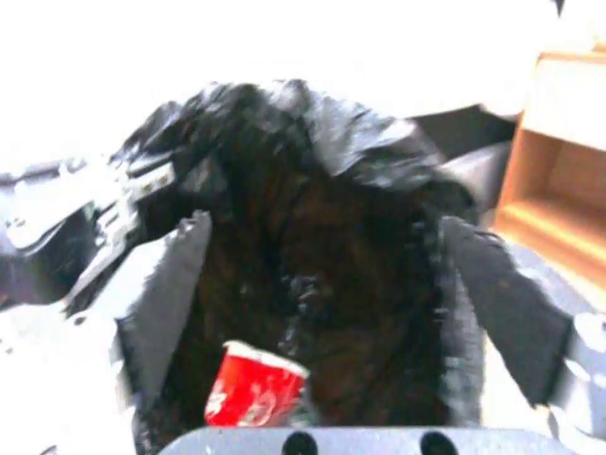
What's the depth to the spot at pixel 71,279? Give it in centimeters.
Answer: 17.0 cm.
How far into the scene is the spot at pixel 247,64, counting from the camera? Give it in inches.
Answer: 19.9 in.
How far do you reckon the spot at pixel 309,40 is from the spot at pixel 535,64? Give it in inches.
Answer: 28.9 in.
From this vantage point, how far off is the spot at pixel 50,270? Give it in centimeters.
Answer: 16.0 cm.
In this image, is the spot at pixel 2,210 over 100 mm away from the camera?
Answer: Yes.
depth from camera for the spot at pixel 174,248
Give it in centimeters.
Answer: 9.9 cm.
